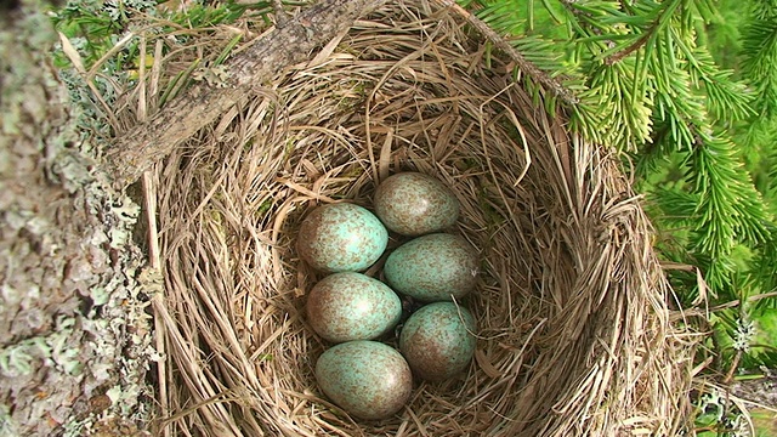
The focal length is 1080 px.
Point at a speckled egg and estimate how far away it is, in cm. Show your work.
Position in the image: (364, 379)
Edge pixels: (316, 363), (409, 392)
Apparent size = sqrt((409 - 316)**2 + (392 - 363)**2) = 97 px
Real size ~ 2.9 cm
Distance = focal length * real size / apparent size = 1080 * 2.9 / 97 = 32.3 cm
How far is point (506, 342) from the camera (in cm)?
32.4
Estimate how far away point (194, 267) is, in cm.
29.9
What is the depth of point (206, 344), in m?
0.300
